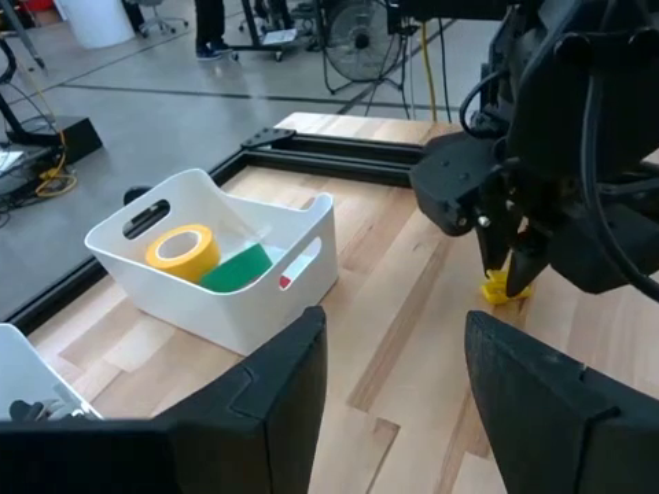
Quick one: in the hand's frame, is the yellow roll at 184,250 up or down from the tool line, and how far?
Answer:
Down by 8.5cm
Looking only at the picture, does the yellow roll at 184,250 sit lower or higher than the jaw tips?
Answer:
Higher
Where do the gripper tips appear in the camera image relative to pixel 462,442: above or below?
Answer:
Above
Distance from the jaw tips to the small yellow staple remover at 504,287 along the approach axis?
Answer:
~23.3cm
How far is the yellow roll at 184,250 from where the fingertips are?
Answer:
~35.0cm
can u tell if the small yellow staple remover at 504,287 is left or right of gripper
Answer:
Right
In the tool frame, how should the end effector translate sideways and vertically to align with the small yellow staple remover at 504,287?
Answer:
Right by 10.9cm, then down by 9.6cm
